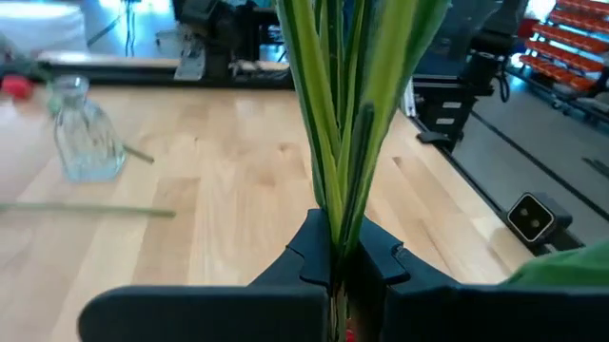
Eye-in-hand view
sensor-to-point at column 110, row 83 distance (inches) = 23.1
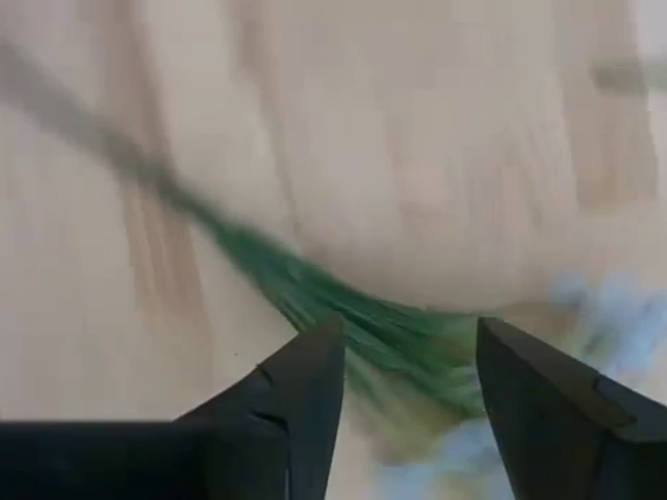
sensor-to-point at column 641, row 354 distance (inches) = 8.9
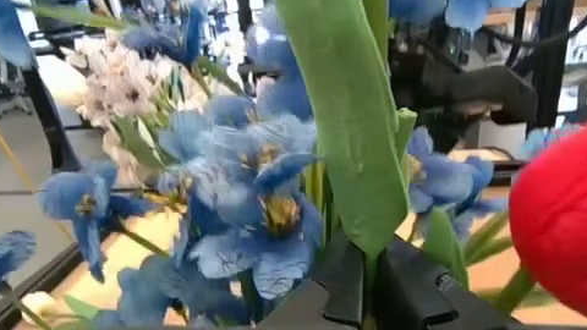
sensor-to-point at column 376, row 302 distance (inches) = 3.5
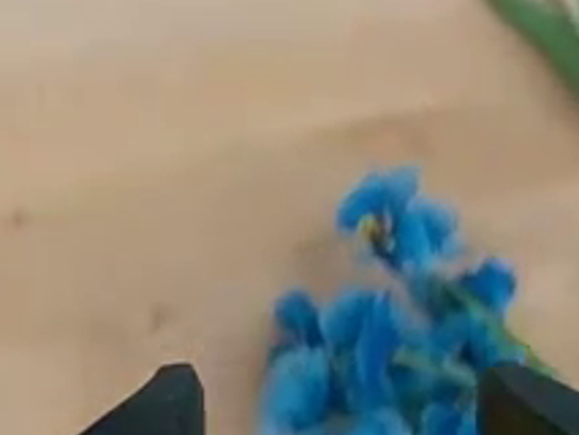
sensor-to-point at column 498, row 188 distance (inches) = 14.2
